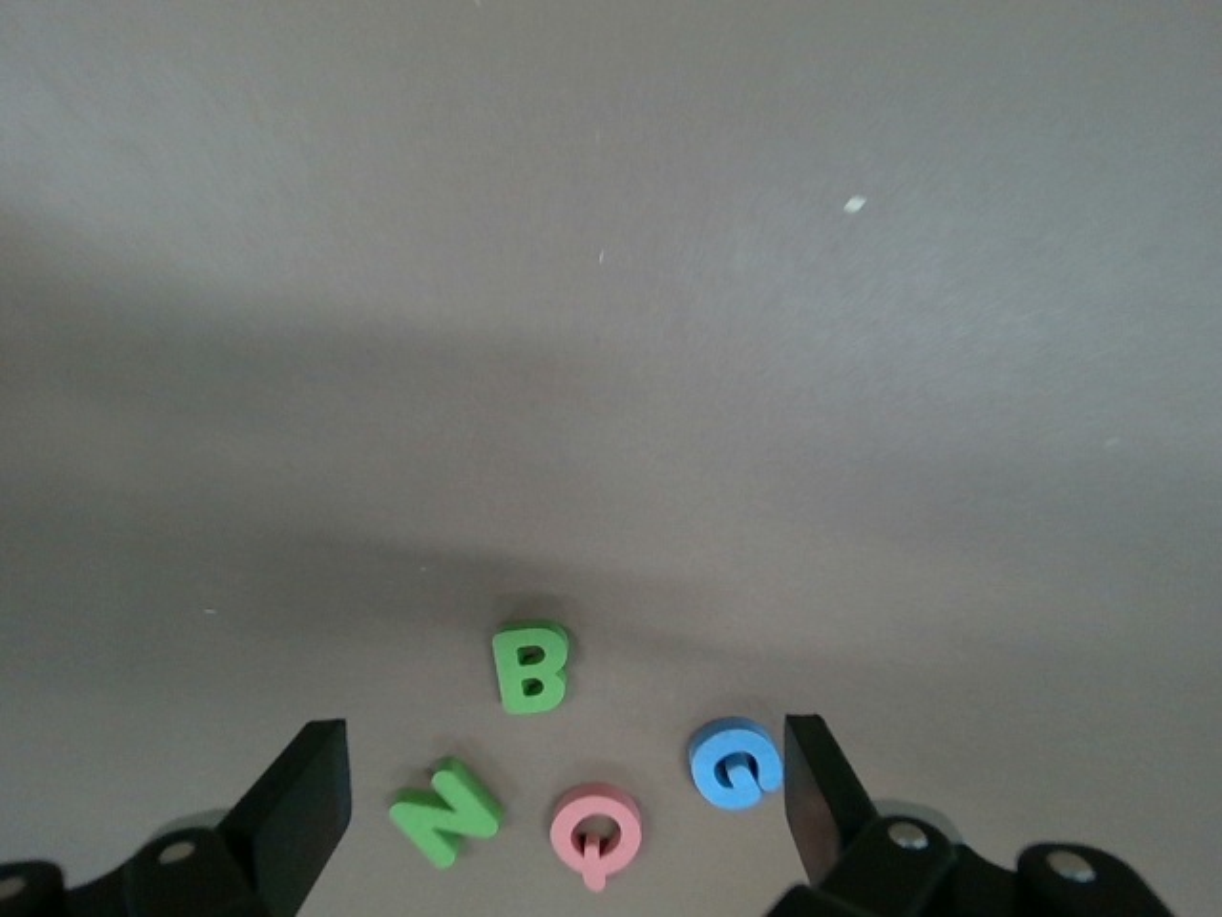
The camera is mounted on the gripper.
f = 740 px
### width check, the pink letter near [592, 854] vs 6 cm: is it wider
no

